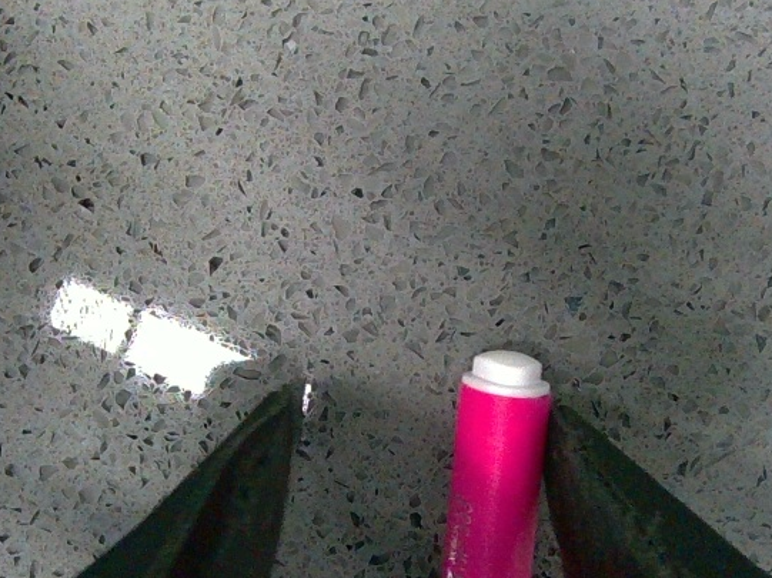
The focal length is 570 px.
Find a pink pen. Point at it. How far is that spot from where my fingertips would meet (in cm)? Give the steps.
Where the fingertips would meet: pixel (419, 419), depth ≈ 10.0 cm
Pink pen: pixel (504, 407), depth ≈ 8.8 cm
Ahead = object depth - fingertip depth = 8.8 - 10.0 = -1.2 cm
Right of the fingertips ≈ 1.2 cm
Down from the fingertips ≈ -0.5 cm
Distance = √(ahead² + right² + down²) = √((-1.2)² + 1.2² + (-0.5)²) = 1.8 cm
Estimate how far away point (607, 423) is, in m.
0.100
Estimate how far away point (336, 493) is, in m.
0.097
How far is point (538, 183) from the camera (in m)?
0.099
